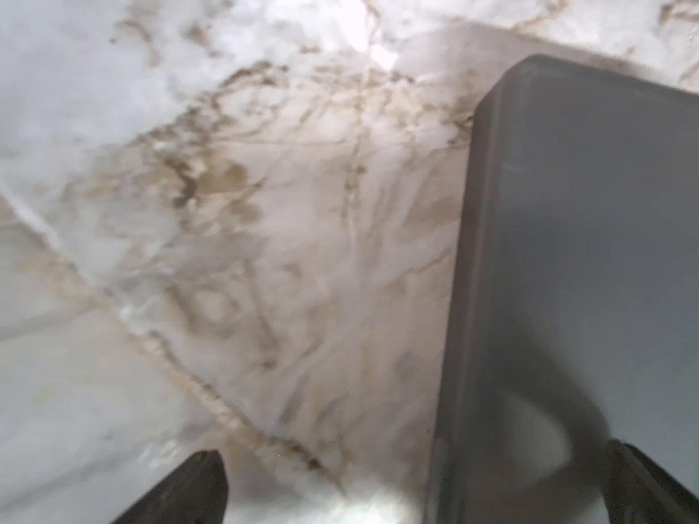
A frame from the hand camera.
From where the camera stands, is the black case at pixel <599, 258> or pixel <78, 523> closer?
black case at pixel <599, 258>
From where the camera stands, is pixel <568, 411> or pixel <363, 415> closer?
pixel <568, 411>
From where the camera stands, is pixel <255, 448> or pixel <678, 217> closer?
pixel <678, 217>
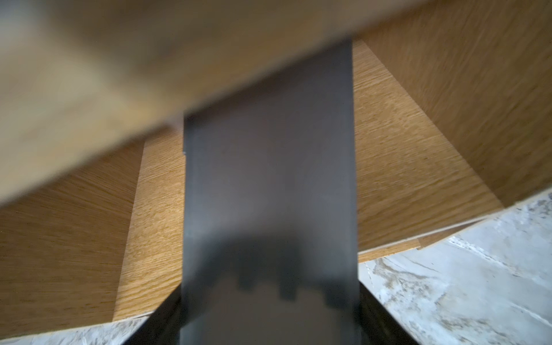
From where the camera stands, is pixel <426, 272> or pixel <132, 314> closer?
pixel <132, 314>
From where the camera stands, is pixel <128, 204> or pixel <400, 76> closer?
pixel <400, 76>
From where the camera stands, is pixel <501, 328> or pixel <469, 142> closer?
pixel <469, 142>
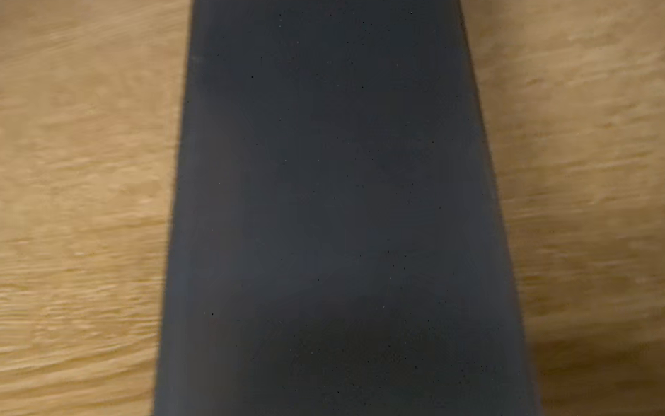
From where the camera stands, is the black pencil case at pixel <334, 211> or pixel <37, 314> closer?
black pencil case at pixel <334, 211>
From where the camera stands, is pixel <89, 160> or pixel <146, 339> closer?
pixel <146, 339>
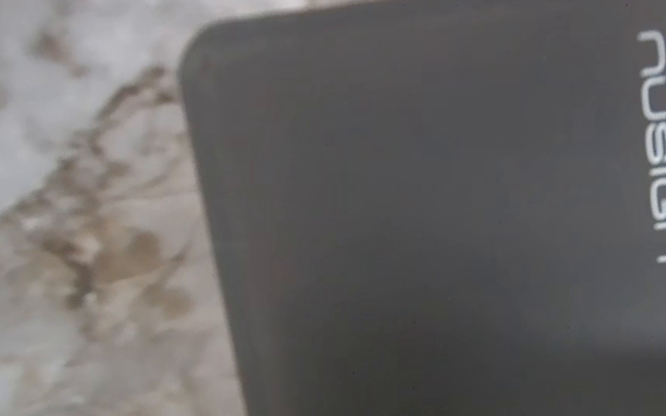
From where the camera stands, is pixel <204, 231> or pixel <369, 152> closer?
pixel <369, 152>
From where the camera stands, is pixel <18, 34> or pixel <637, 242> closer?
pixel <637, 242>
